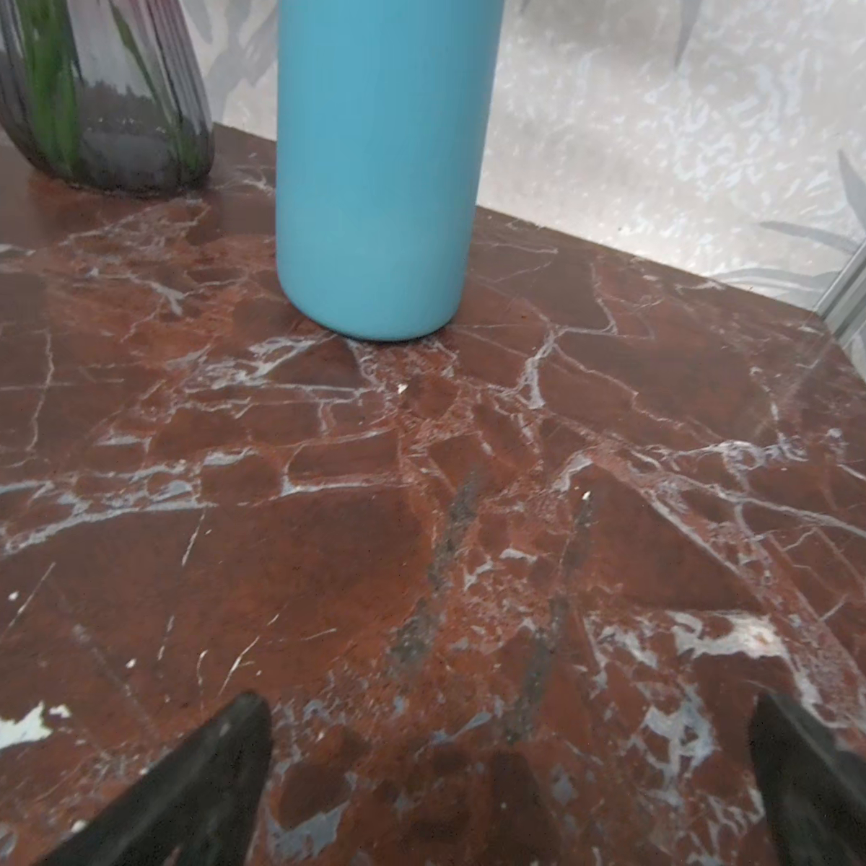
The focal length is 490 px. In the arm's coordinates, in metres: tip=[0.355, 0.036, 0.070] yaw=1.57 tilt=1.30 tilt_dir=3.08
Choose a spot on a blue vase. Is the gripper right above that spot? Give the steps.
Blue vase: at (377, 164)
Going straight down, the gripper lands at: (448, 804)
Gap right in the picture ~ -0.059 m
Gap up in the picture ~ 0.190 m
Picture right, in the arm's axes = (cos(yaw), sin(yaw)) = (cos(1.57), sin(1.57)) = (0.001, 1.000)
Picture up, in the arm's axes = (-sin(yaw), cos(yaw)) = (-1.000, 0.001)
Move = gap right * picture right + gap up * picture up = -0.059 * (0.001, 1.000) + 0.190 * (-1.000, 0.001) = (-0.190, -0.059) m
Target = tip + move = (0.355, 0.036) + (-0.190, -0.059) = (0.165, -0.023) m
Length of the move = sqrt((-0.190)**2 + (-0.059)**2) = 0.199 m
Lined up (within 0.02 m)? 0.199 >= 0.02, so no
